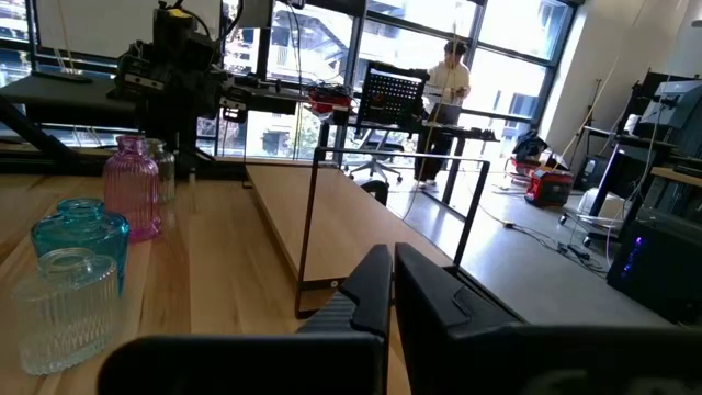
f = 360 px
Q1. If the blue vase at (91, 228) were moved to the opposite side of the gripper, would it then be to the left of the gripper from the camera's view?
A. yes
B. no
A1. B

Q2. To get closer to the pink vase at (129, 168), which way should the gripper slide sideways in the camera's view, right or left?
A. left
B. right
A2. A

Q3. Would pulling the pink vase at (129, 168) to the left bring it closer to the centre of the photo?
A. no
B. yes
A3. A

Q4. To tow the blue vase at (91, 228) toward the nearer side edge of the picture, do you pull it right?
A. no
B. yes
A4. A

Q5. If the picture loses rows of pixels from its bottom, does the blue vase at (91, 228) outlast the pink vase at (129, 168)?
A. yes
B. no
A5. B

